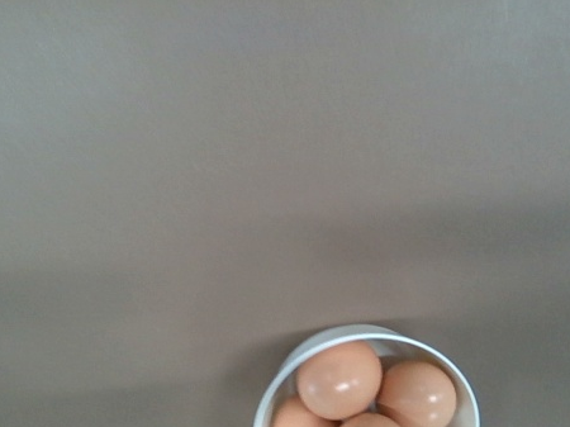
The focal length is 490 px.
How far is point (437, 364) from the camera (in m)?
0.26
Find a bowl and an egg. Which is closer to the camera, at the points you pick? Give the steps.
Bowl: at (266, 412), depth ≈ 26.5 cm
Egg: at (340, 378), depth ≈ 24.1 cm
Compare the depths: 24.1 < 26.5
Closer to the camera: egg
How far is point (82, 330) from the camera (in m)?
0.28
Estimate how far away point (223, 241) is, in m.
0.27
